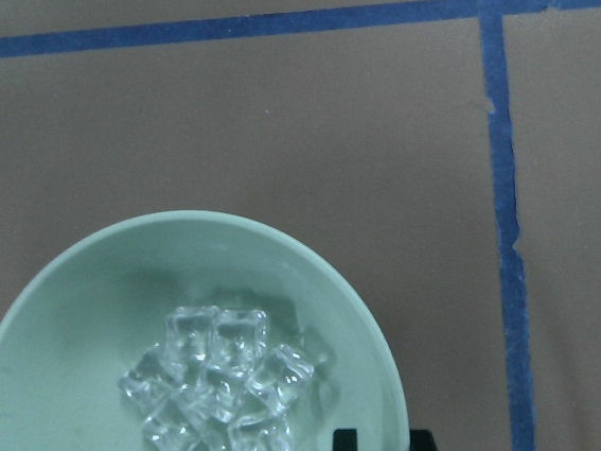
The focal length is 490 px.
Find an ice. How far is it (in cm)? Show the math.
Position in the image: (239, 336)
Opposite edges: (233, 377), (243, 311)
Apparent size = √((243 − 233)² + (377 − 311)²) = 67 px
Real size ≈ 2.6 cm
Distance = focal length × real size / apparent size = 490 × 2.6 / 67 = 19.0 cm
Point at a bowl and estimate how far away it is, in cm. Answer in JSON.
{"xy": [86, 318], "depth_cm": 18.3}
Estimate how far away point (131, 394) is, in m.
0.197
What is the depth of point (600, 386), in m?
0.191
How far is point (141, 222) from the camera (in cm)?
15.9
